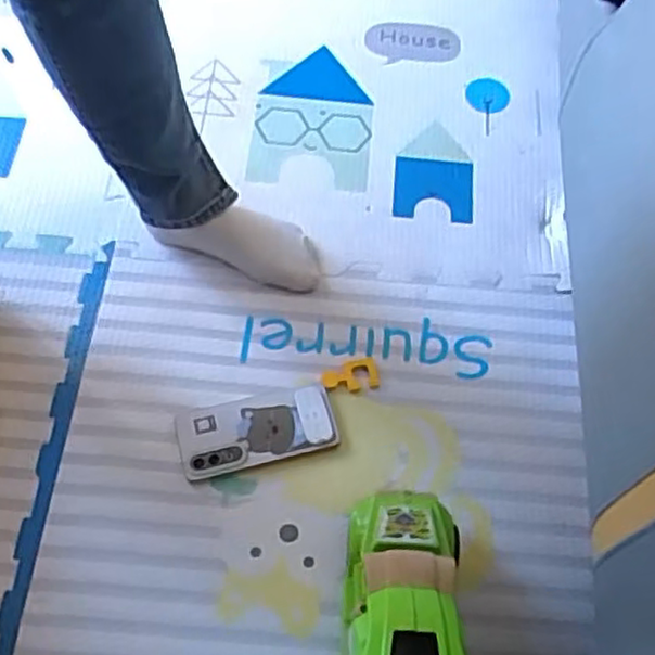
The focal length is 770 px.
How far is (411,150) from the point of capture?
39.16 inches

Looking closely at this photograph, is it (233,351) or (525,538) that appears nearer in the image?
(525,538)

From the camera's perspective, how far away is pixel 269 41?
109.9 centimetres

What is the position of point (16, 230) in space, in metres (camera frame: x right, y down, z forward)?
(-0.362, -0.112, 0.923)

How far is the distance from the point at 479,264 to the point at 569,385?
19.4 cm

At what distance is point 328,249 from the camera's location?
920 mm

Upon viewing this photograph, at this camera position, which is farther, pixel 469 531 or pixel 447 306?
pixel 447 306

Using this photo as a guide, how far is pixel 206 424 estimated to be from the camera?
0.802 meters

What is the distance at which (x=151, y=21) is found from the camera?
67.7 centimetres

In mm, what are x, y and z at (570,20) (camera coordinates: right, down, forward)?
(262, -329, 846)

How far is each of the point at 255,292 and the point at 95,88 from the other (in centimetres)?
28.3

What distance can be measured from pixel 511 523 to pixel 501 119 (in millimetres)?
539

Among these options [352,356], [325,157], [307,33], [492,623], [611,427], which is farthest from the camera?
[307,33]

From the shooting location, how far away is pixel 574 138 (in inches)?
31.01

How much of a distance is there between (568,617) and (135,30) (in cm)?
64.3

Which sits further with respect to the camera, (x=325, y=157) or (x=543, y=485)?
(x=325, y=157)

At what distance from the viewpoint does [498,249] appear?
3.023ft

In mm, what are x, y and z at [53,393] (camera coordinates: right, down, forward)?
(-288, 70, 821)

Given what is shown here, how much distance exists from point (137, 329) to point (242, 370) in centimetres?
13.0

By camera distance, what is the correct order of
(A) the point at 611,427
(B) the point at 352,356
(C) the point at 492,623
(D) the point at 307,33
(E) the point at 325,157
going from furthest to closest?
1. (D) the point at 307,33
2. (E) the point at 325,157
3. (B) the point at 352,356
4. (C) the point at 492,623
5. (A) the point at 611,427

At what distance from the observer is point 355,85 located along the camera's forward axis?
104.9cm

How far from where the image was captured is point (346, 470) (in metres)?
0.803

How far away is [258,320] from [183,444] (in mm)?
166
